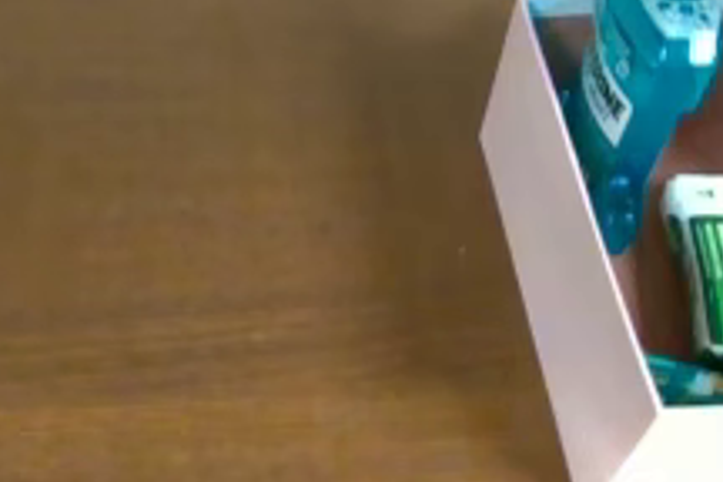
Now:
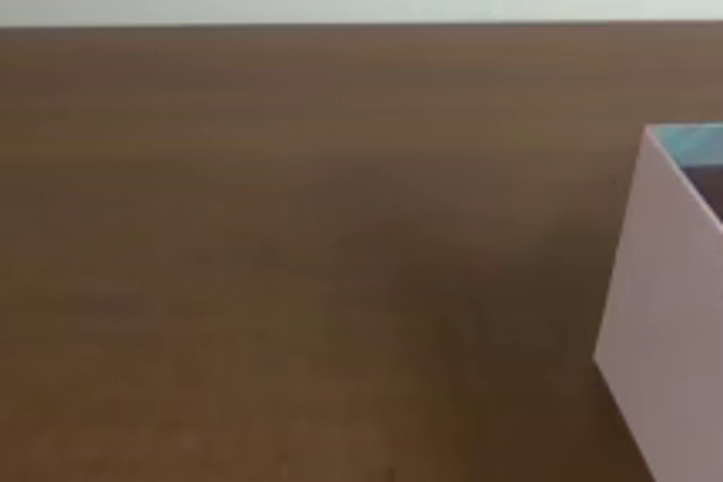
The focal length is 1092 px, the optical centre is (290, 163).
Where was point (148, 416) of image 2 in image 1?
[154, 183]
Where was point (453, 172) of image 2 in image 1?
out of view
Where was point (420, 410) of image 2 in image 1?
[348, 177]
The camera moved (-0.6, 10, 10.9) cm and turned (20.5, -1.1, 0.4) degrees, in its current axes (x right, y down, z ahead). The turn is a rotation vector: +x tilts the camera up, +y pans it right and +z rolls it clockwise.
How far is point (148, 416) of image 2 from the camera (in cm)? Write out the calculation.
Match in image 1: (154, 183)
Lens distortion: small
Without the rotation = (154, 183) rotated by (-20.5, 1.1, -0.4) degrees = (168, 595)
Parallax in y = 595 - 416 = 179 px
Pixels from centre = 595 - 163 = 432 px
Depth = (focal length · move down - pixels from centre · move ahead) / parallax = (1092 · 10 - 432 · 10.9) / 179 = (10920 - 4708.8) / 179 = 6211.2 / 179 = 34.7 cm
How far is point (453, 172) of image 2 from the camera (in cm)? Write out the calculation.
Match in image 1: out of view, so can't triangulate
Estimated depth ≈ 48.5 cm
